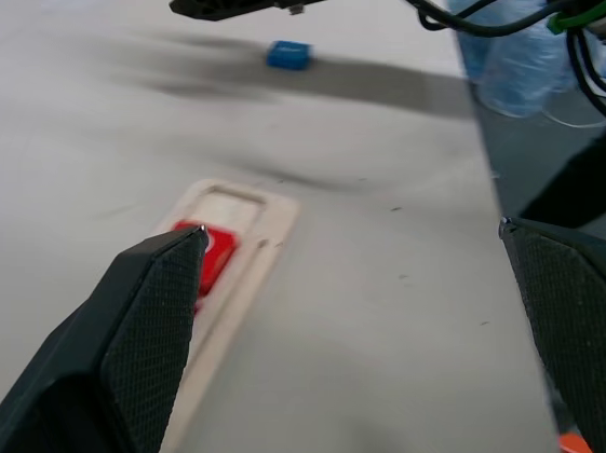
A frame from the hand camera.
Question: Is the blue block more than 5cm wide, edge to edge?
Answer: No.

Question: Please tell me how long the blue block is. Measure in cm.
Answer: 3.4cm.

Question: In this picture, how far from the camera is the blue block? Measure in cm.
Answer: 32.7cm.

